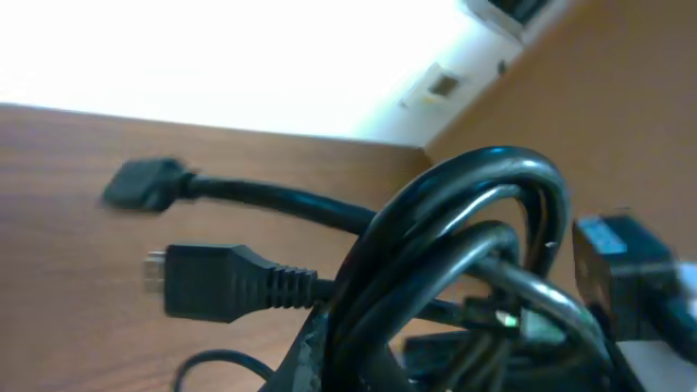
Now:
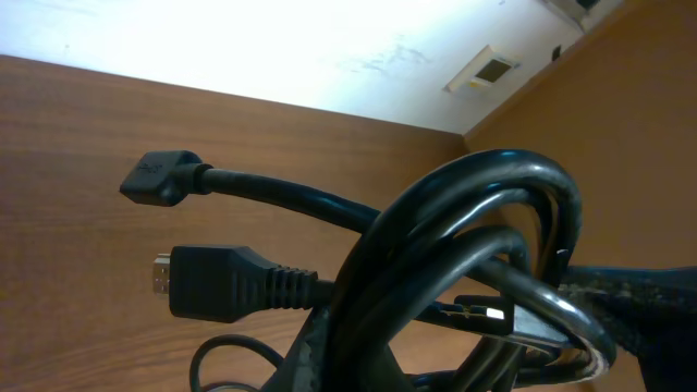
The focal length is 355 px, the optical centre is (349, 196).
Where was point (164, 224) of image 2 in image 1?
[125, 260]
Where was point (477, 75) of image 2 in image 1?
[429, 90]
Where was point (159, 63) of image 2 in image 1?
[111, 97]
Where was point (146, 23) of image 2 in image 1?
[95, 58]
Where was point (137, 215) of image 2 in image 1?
[95, 252]
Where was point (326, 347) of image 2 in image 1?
on the gripper
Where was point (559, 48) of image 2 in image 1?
[503, 62]
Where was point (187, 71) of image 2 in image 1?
[142, 103]
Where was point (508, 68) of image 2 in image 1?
[457, 82]
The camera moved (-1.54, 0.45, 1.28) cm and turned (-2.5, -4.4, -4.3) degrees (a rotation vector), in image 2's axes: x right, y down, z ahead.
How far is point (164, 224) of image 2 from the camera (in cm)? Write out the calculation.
Same point in image 1: (125, 260)
Lens distortion: small
Corrected for the turn = (125, 260) rotated by (2.5, 4.4, 4.3) degrees = (159, 227)
Disparity in x = 159 - 164 = -5 px, too small to triangulate
Depth ≈ 45.3 cm
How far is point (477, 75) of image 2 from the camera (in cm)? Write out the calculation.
Same point in image 1: (429, 90)
Lens distortion: small
Corrected for the turn = (429, 90) rotated by (2.5, 4.4, 4.3) degrees = (468, 78)
Disparity in x = 468 - 477 = -9 px, too small to triangulate
Depth ≈ 78.6 cm
